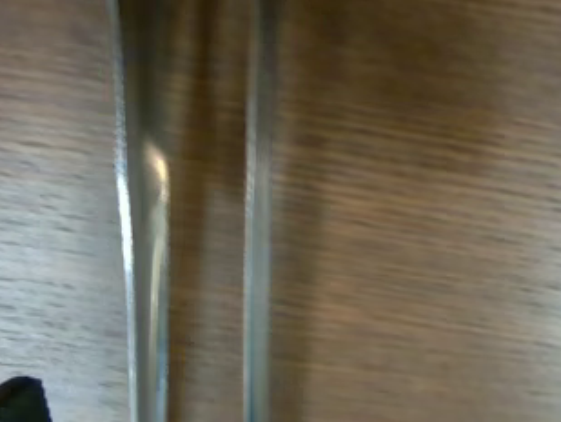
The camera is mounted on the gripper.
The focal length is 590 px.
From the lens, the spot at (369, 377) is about 142mm away.
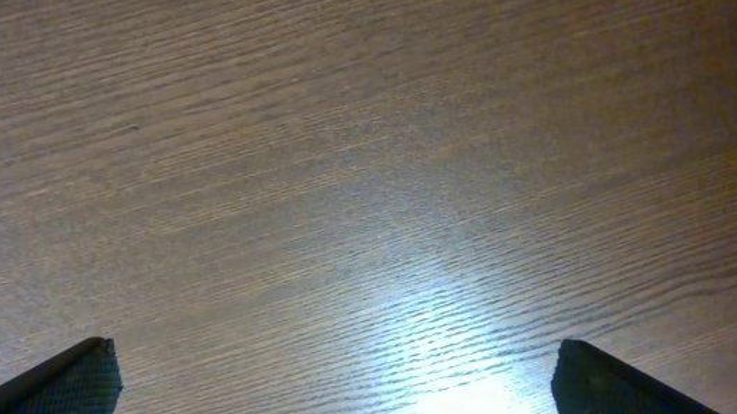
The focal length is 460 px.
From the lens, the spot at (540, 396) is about 281mm away.
